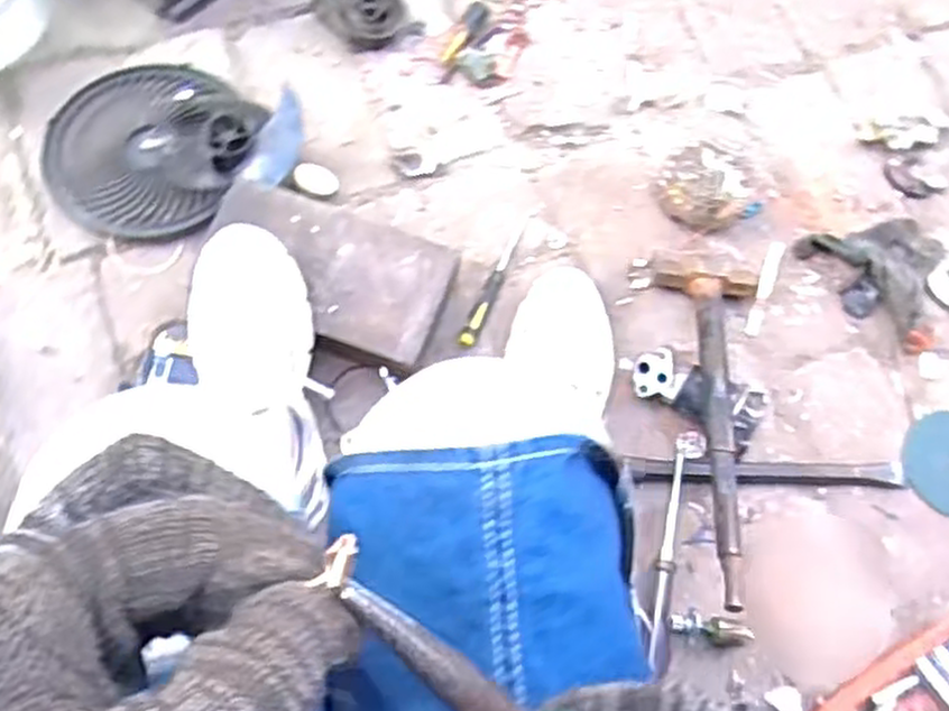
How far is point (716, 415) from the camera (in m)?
0.732
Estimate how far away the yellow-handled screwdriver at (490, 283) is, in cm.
84.5
